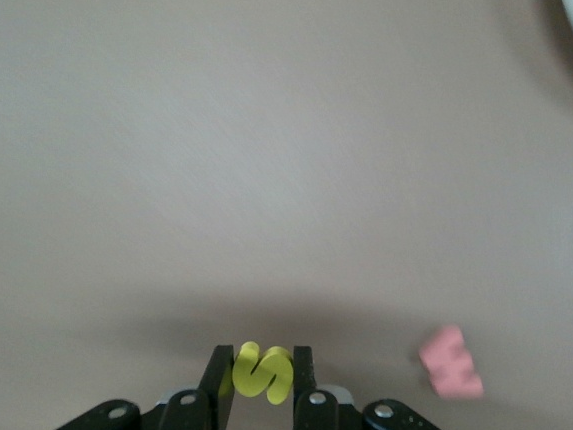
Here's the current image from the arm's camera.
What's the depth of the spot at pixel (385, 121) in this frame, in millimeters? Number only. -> 212
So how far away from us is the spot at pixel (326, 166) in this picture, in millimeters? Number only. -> 210
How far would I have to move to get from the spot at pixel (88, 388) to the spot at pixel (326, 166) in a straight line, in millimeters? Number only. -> 173
